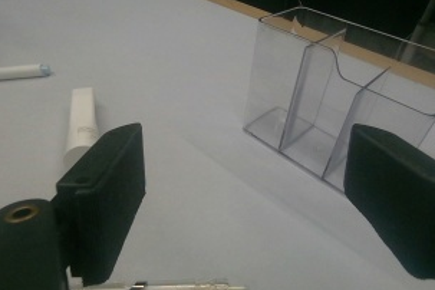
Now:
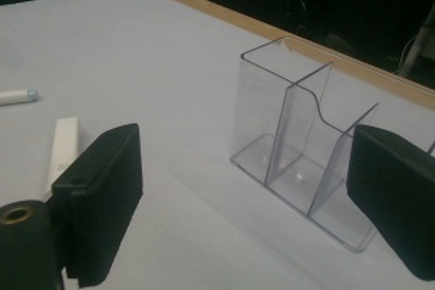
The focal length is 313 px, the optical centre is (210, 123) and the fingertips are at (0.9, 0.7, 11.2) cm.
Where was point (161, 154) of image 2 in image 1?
[175, 124]
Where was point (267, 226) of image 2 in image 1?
[283, 188]
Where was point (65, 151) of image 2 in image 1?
[83, 118]
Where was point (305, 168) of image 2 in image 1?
[317, 137]
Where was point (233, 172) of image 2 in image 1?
[247, 140]
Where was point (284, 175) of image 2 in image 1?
[298, 143]
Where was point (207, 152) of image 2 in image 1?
[220, 123]
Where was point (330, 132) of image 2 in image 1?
[348, 91]
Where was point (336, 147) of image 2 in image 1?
[354, 102]
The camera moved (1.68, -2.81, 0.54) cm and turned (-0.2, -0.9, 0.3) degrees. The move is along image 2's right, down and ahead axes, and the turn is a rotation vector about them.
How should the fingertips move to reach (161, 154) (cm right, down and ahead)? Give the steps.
In image 1: (175, 124)
Lens distortion: small
Corrected for the turn = (175, 124) rotated by (0.2, 0.9, -0.3) degrees = (180, 123)
Parallax in y = 123 − 154 = -31 px
Pixels from centre = 123 − 123 = 0 px
Depth = (focal length × move down − pixels from centre × move ahead) ÷ parallax = (313 × (-2.81) − 0 × 0.54) ÷ (-31) = (-879.53 − 0) ÷ (-31) = -879.53 ÷ (-31) = 28.4 cm
Right of the camera = (x − centre x) × depth ÷ focal length = (161 − 210) × 28.4 ÷ 313 = -4.4 cm
Down from the camera = (y − centre y) × depth ÷ focal length = (154 − 123) × 28.4 ÷ 313 = 2.8 cm
Offset = (right, down, depth) − fingertips = (-4.4, 2.8, 28.4) − (0.9, 0.7, 11.2) = (-5.3, 2.1, 17.2) cm
Would the fingertips close on that exact spot? no
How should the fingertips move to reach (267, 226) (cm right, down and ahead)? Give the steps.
In image 1: (283, 188)
Lens distortion: small
Corrected for the turn = (283, 188) rotated by (0.2, 0.9, -0.3) degrees = (288, 187)
Parallax in y = 187 − 226 = -39 px
Pixels from centre = 187 − 123 = 64 px
Depth = (focal length × move down − pixels from centre × move ahead) ÷ parallax = (313 × (-2.81) − 64 × 0.54) ÷ (-39) = (-879.53 − 34.56) ÷ (-39) = -914.09 ÷ (-39) = 23.4 cm
Right of the camera = (x − centre x) × depth ÷ focal length = (267 − 210) × 23.4 ÷ 313 = 4.3 cm
Down from the camera = (y − centre y) × depth ÷ focal length = (226 − 123) × 23.4 ÷ 313 = 7.7 cm
Offset = (right, down, depth) − fingertips = (4.3, 7.7, 23.4) − (0.9, 0.7, 11.2) = (3.4, 7.0, 12.2) cm
Would the fingertips close on that exact spot? no
